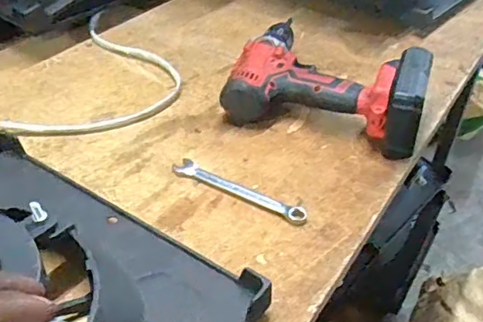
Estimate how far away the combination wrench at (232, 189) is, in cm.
47.6
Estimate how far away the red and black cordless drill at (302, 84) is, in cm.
57.7
